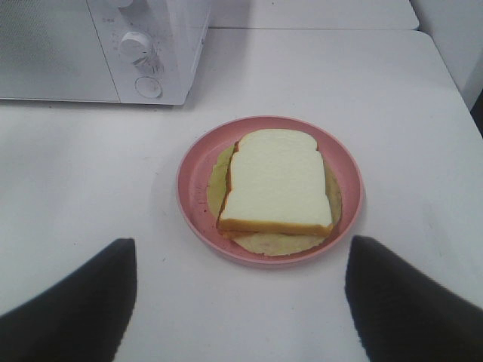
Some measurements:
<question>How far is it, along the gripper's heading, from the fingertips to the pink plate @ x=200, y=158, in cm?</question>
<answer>Approx. 34.1 cm.</answer>
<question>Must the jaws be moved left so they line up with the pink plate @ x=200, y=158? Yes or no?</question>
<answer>yes</answer>
